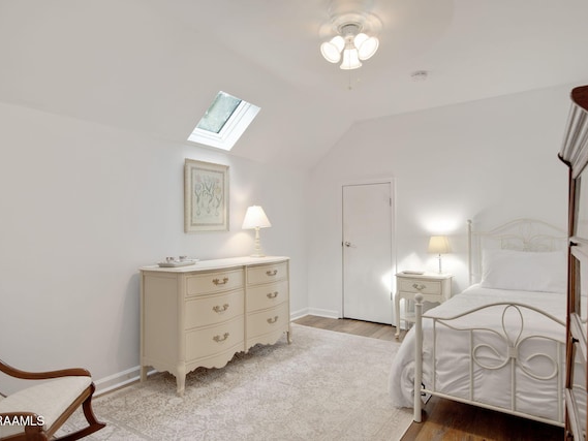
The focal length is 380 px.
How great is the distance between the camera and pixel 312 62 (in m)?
3.18

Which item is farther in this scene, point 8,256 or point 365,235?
point 365,235

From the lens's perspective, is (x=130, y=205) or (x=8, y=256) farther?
(x=130, y=205)

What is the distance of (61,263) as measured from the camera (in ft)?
8.56

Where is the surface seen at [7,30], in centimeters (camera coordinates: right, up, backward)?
(-162, 107, -208)

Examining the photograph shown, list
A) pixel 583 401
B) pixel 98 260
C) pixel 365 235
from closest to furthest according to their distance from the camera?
pixel 583 401
pixel 98 260
pixel 365 235

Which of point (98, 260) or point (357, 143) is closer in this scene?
point (98, 260)

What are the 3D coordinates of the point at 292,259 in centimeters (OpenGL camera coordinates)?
(-2, -54, -517)

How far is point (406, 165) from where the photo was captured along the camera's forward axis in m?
4.69

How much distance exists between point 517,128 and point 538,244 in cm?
122

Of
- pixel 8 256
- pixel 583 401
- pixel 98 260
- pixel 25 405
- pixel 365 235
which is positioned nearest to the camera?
pixel 583 401

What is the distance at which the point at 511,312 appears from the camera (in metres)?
2.60

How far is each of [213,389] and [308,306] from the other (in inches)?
106

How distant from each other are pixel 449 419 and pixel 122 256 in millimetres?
2654

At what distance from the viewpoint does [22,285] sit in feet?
7.88

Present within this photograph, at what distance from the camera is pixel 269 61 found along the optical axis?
10.6 ft

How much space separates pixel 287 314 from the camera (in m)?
4.02

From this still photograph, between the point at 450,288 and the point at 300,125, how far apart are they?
8.32 ft

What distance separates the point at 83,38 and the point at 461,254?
405 cm

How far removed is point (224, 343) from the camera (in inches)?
124

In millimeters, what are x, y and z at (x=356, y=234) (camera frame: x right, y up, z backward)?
(825, -193, -5066)

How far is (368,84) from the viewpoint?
12.3 feet

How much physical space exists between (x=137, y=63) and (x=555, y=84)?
12.8ft
